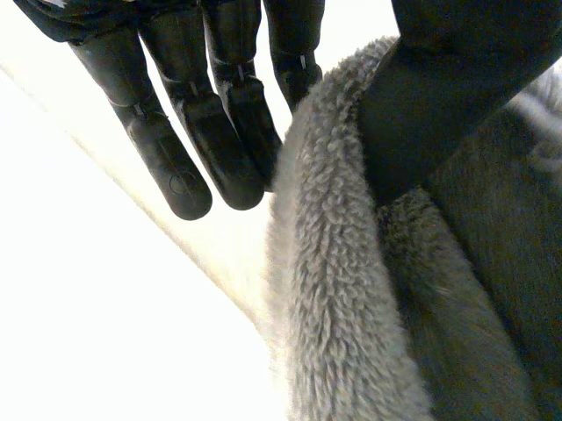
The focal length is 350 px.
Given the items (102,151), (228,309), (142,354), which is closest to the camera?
(142,354)

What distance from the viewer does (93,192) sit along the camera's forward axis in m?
0.540

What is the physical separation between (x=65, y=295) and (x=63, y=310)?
0.070ft

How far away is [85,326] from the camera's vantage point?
402 mm

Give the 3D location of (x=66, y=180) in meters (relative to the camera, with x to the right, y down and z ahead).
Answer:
(-0.335, -0.052, 0.531)

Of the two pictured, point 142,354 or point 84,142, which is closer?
point 142,354

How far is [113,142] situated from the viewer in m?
0.572

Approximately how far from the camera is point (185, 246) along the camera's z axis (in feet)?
1.744

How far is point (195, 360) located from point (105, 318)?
12.1 cm

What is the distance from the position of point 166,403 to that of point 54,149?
17.40 inches

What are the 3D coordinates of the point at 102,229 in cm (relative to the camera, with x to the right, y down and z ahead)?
(-26.2, 2.3, 50.1)

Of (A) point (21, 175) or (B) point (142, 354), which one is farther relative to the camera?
(A) point (21, 175)

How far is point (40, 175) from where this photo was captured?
51.6 centimetres

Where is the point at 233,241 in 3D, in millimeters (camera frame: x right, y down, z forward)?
(-73, 42, 515)

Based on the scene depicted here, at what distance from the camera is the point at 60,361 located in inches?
14.31

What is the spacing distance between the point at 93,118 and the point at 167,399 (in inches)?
18.45

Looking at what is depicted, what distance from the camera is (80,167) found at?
565 millimetres

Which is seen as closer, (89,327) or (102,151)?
(89,327)

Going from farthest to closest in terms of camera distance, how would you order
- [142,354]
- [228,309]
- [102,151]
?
[102,151] > [228,309] > [142,354]

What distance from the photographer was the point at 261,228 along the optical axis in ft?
1.677

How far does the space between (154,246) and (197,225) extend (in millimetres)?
69

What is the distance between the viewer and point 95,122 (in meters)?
0.585

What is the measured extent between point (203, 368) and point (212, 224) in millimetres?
208
